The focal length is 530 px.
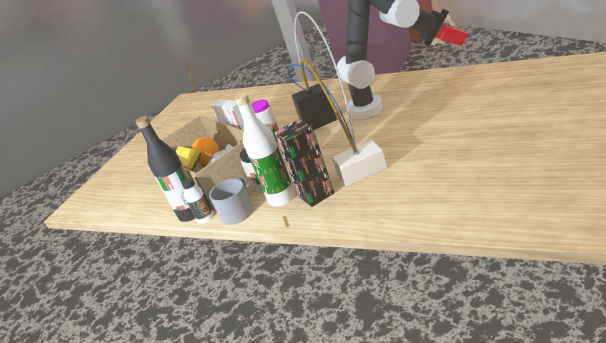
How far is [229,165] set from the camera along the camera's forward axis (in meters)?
1.429

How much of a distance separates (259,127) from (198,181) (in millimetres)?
252

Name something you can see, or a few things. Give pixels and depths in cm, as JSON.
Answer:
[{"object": "mug", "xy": [233, 205], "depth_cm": 131.7}, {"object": "sponge", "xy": [188, 157], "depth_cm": 151.2}, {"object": "bottle", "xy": [197, 201], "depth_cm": 135.7}]

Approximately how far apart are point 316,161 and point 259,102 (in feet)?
1.327

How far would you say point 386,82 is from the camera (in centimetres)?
174.4

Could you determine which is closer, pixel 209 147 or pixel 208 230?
pixel 208 230

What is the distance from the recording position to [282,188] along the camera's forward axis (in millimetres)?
1329

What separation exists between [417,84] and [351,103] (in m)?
0.227

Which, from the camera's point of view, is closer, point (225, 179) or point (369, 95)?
point (225, 179)

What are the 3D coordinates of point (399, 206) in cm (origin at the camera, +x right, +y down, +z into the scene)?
(22.1, 8.1, 121.2)

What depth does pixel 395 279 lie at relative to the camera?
2295 mm

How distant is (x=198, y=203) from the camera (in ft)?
4.461

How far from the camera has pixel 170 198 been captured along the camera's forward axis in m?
1.384

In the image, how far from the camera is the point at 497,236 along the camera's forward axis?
105.1cm

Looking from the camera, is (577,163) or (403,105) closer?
(577,163)

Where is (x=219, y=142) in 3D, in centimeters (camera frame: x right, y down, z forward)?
(-26.2, -9.1, 166.9)

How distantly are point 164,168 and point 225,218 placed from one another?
0.197m

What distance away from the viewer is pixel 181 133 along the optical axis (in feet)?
5.388
